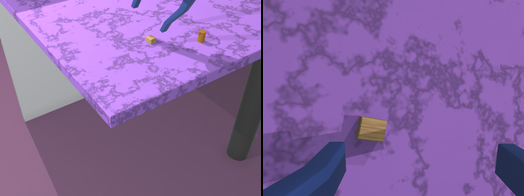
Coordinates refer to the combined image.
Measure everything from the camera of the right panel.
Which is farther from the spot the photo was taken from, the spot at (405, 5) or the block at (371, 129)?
the spot at (405, 5)

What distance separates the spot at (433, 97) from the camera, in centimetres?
16.6 centimetres

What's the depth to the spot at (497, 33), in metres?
0.193 metres

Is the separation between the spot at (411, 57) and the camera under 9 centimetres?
nope

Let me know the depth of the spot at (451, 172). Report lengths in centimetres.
17.0 centimetres

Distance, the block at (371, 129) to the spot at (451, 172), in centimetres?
9.3 centimetres

